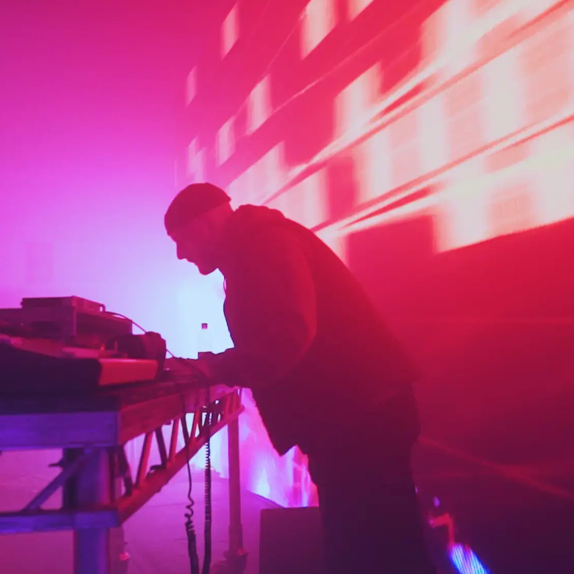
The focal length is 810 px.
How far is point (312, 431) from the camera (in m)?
2.130
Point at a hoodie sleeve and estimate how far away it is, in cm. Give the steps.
Location: (268, 311)
Endpoints: (255, 386), (282, 229)
Apparent size = sqrt((282 - 255)**2 + (386 - 229)**2) = 159 px
Actual size ~ 39.0 cm
Depth = focal length * actual size / apparent size = 810 * 39.0 / 159 = 198.7 cm
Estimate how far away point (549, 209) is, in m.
2.619
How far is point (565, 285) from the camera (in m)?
2.550
